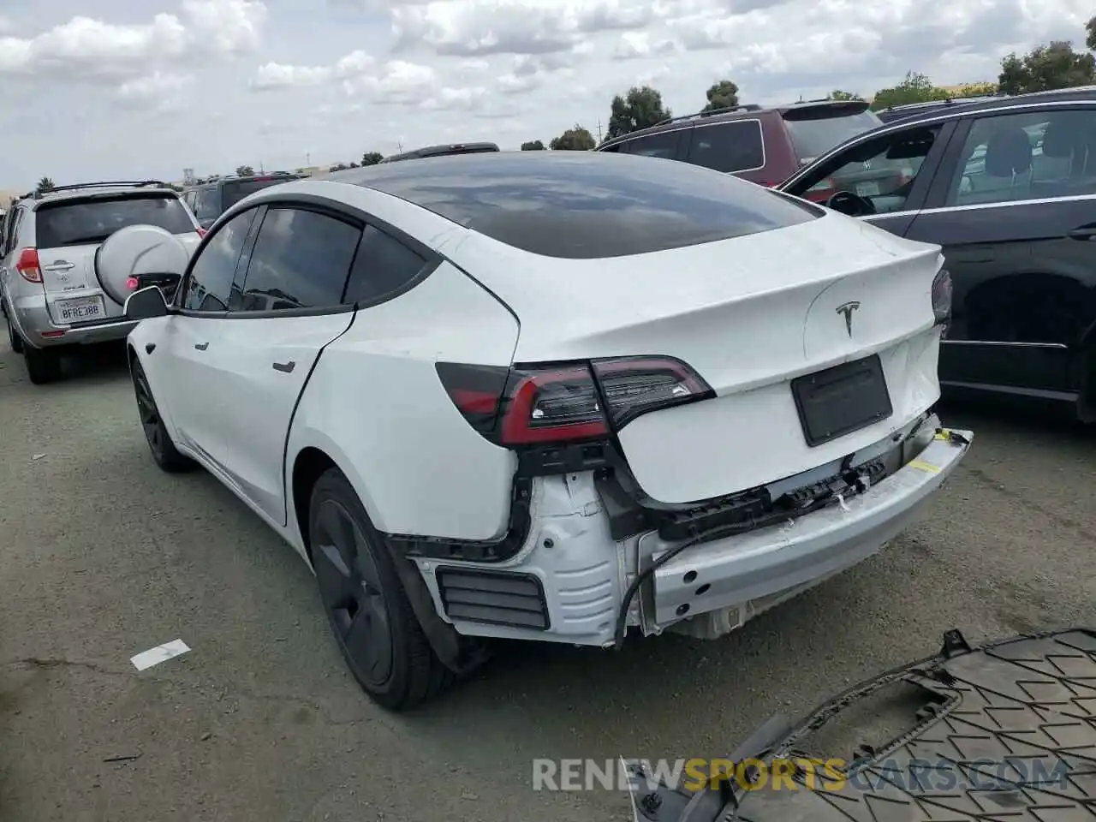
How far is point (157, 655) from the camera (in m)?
3.438
